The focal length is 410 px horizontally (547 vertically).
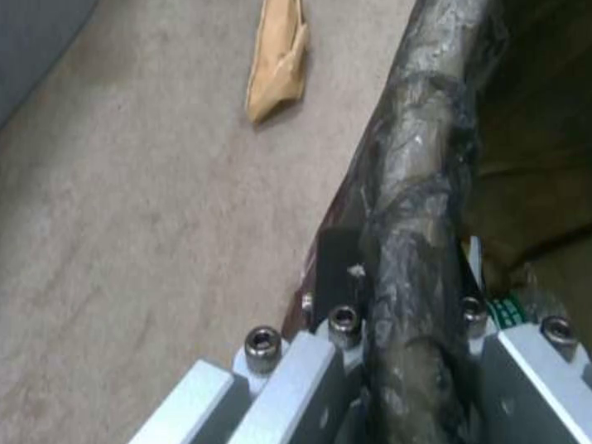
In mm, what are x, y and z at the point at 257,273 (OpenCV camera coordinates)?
(-45, 47, 498)

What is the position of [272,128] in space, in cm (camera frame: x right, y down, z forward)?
(-3.2, -10.0, 58.1)

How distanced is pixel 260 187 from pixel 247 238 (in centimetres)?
5.9

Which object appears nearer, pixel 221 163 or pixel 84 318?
pixel 84 318

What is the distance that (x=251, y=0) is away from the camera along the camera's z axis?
695mm

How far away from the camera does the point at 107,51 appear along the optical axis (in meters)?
0.664

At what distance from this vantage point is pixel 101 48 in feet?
2.193

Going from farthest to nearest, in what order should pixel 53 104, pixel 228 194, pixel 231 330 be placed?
pixel 53 104 → pixel 228 194 → pixel 231 330

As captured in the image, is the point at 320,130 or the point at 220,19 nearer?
the point at 320,130

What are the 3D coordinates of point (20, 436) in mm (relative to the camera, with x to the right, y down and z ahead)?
(-295, 173, 453)

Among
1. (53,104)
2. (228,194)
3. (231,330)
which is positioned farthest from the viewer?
(53,104)

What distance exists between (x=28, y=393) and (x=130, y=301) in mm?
126

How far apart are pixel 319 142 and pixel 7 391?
0.430 m

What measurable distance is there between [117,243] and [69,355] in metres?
0.110

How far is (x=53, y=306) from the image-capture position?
1.654 feet

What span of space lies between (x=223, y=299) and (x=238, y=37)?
1.109ft

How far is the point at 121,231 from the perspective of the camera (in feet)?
1.753

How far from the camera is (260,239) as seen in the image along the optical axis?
20.30 inches

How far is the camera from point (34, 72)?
2.062ft

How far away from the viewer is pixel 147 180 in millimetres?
562

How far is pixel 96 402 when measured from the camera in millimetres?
459

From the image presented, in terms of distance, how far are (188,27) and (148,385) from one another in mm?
433
